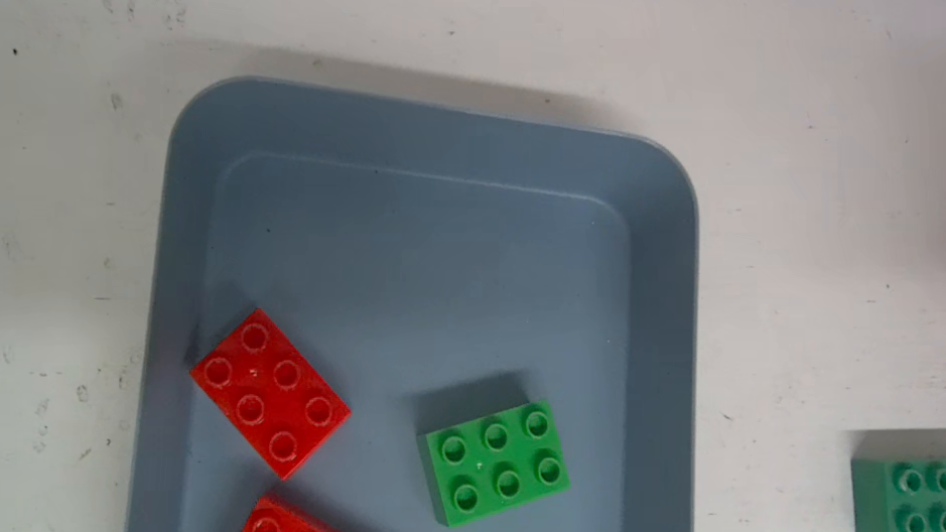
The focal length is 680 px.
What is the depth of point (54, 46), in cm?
25.2
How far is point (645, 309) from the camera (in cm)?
27.2
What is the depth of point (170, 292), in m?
0.222
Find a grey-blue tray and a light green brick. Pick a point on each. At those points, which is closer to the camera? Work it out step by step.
Grey-blue tray: at (421, 252), depth ≈ 26.8 cm
Light green brick: at (495, 460), depth ≈ 24.2 cm
Comparison: 24.2 < 26.8
Closer: light green brick
